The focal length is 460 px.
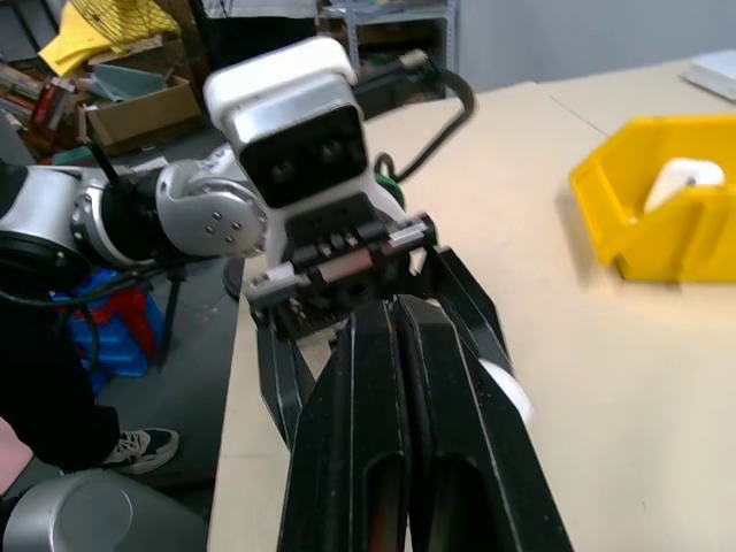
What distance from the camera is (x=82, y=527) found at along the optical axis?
32.2 cm

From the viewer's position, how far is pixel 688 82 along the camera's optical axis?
1.854ft

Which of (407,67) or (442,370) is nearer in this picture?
(442,370)

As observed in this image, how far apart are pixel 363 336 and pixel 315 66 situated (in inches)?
4.04

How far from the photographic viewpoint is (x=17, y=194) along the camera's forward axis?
0.256 m

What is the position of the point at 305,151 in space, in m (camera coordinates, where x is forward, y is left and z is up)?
(0.143, 0.018, 0.039)

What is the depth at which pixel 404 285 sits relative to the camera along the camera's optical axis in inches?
6.78

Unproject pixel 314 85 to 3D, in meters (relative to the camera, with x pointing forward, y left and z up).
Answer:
(0.139, 0.015, 0.059)

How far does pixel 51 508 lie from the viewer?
1.038 feet

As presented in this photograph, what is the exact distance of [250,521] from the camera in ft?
0.717

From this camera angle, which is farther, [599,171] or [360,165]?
[599,171]

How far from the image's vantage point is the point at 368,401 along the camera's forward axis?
0.207ft

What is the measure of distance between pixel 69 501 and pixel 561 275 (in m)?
0.388

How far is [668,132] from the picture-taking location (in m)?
0.336

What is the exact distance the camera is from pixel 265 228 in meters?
0.243

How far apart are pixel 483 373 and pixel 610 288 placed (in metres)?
0.277

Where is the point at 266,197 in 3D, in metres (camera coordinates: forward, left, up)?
(0.154, 0.033, 0.027)

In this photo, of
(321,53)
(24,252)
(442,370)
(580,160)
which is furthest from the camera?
(580,160)

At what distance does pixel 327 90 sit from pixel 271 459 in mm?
191

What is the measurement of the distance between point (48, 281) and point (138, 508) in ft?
0.693

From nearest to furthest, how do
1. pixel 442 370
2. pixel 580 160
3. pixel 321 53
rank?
1. pixel 442 370
2. pixel 321 53
3. pixel 580 160

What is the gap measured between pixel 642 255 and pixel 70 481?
43.6 cm
